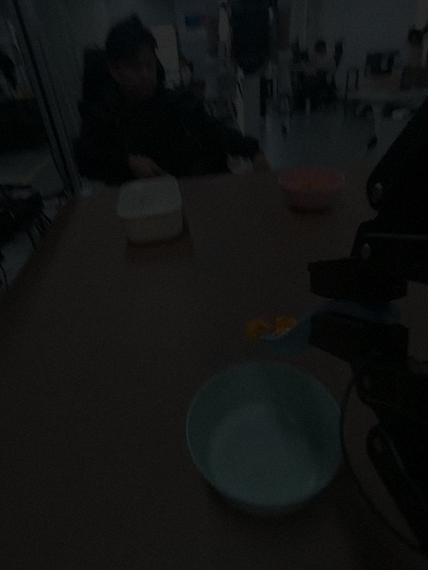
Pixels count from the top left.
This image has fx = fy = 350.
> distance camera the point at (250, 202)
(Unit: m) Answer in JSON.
{"value_m": 0.788}
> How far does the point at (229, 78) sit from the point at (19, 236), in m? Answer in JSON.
{"value_m": 2.150}
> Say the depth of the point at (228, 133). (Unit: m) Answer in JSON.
{"value_m": 1.584}
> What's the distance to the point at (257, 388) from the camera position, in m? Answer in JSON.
{"value_m": 0.319}
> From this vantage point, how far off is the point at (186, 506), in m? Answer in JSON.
{"value_m": 0.260}
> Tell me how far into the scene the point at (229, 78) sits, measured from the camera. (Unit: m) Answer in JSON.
{"value_m": 2.336}
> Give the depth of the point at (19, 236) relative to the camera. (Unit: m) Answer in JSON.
{"value_m": 0.695}
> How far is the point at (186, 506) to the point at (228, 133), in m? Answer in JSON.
{"value_m": 1.578}
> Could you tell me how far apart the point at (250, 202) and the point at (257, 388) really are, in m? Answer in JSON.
{"value_m": 0.549}
